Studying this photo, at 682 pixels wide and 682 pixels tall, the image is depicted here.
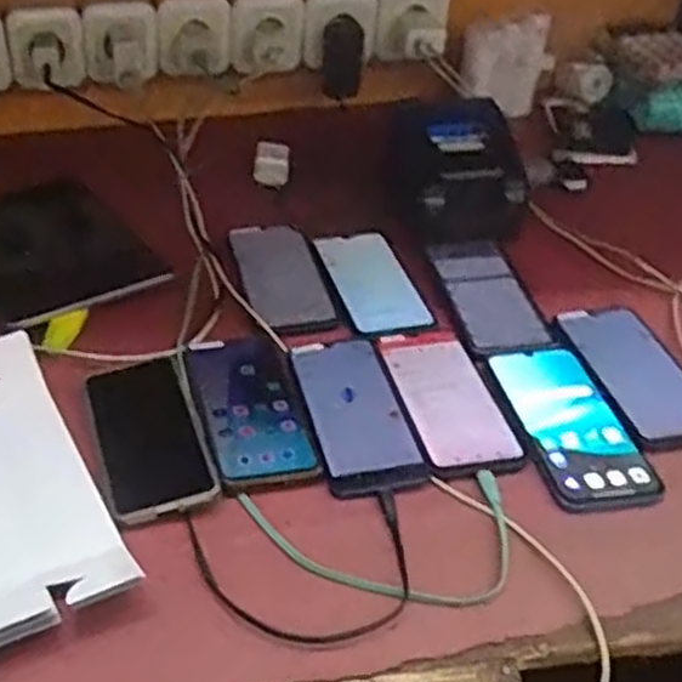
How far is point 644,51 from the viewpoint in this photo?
3.759 feet

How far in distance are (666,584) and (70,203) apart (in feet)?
2.52

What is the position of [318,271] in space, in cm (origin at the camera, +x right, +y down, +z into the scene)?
(-2.5, -6.3, 84.5)

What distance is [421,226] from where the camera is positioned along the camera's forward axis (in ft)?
2.96

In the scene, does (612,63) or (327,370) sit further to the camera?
(612,63)

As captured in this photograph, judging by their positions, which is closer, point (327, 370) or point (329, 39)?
point (327, 370)

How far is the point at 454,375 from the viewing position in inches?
28.52

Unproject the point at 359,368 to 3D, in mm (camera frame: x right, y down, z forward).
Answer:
(13, 25, 721)

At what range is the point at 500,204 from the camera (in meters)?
0.89

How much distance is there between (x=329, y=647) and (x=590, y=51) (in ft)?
2.96

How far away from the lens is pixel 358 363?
726mm

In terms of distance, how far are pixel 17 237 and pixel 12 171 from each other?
7.5 cm

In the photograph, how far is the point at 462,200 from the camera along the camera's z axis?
0.89 metres

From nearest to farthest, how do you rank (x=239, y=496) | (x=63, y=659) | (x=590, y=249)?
(x=63, y=659)
(x=239, y=496)
(x=590, y=249)

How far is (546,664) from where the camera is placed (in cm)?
53.4

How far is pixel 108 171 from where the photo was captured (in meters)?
1.02

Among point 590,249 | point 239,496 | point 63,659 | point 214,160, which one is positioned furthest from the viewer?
point 214,160

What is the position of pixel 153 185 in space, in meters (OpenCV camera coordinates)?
(-0.228, -0.183, 1.040)

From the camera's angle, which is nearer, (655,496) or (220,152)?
(655,496)

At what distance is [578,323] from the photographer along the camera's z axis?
2.605ft

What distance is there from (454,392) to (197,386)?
20.6 centimetres

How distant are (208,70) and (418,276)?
36.6 cm

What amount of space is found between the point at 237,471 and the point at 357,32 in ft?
2.00
